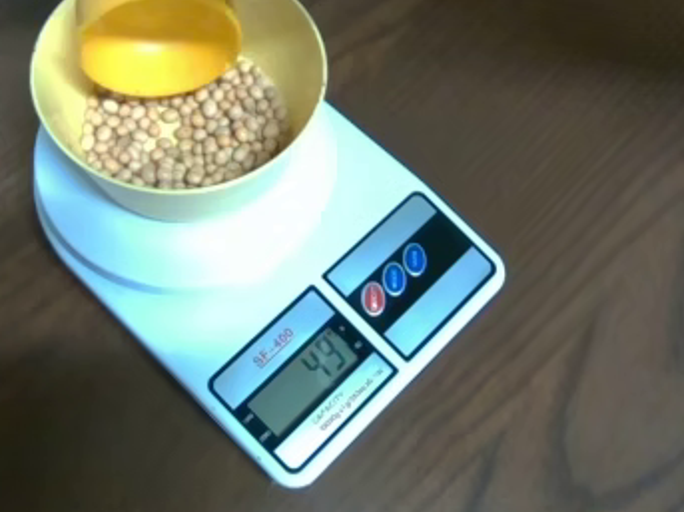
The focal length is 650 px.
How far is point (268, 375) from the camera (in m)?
0.283
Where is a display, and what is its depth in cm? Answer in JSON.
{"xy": [326, 359], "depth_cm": 28.9}
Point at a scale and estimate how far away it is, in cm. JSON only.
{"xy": [294, 299], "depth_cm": 29.3}
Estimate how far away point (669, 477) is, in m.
0.292
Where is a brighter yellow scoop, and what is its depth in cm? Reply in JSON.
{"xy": [158, 30], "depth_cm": 25.8}
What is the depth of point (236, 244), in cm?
28.3
